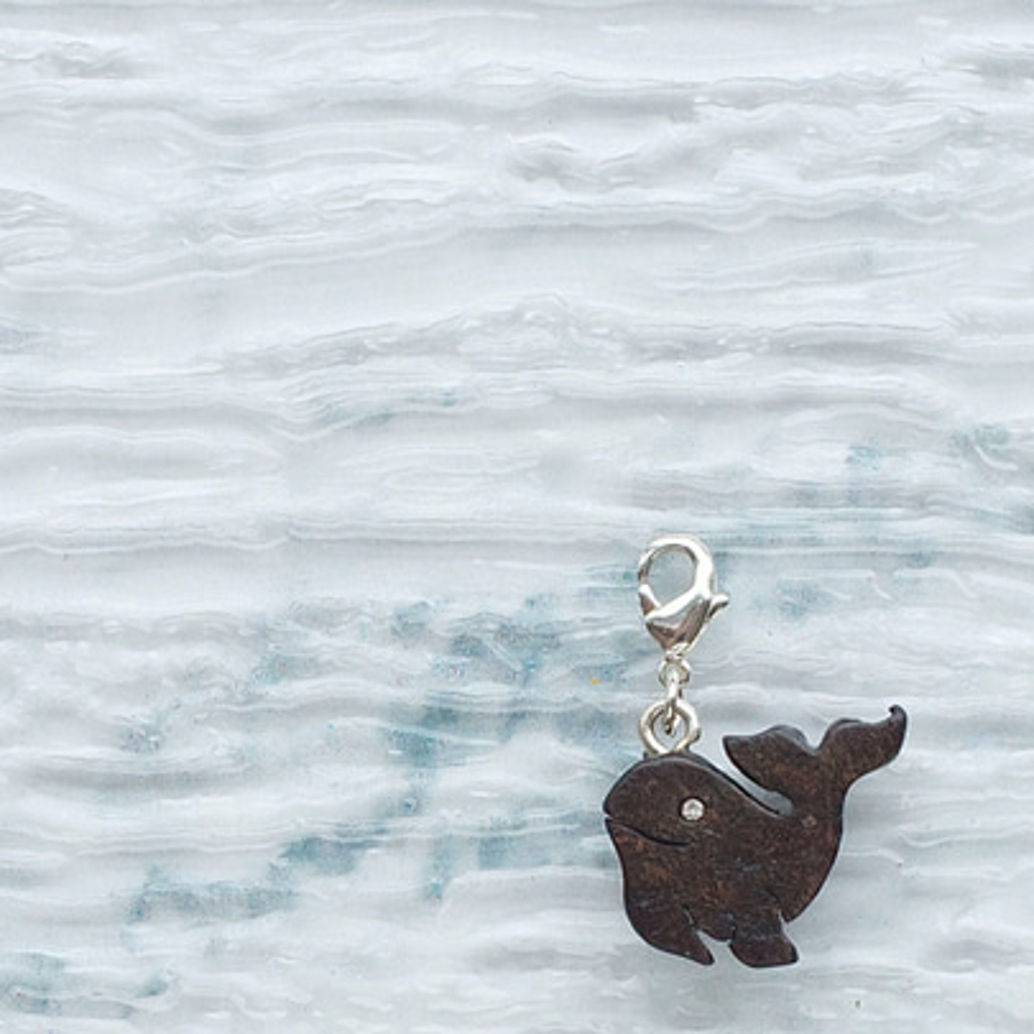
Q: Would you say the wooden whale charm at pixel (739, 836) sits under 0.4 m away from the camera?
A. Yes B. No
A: A.
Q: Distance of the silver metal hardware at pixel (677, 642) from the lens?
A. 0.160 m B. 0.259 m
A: B.
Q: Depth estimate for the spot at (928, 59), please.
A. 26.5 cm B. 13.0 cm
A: A.
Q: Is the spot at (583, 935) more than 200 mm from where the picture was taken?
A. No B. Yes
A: B.
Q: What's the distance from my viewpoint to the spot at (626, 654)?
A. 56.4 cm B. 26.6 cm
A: B.
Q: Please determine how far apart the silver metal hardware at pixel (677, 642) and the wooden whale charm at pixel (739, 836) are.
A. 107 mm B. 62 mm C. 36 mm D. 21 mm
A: D.
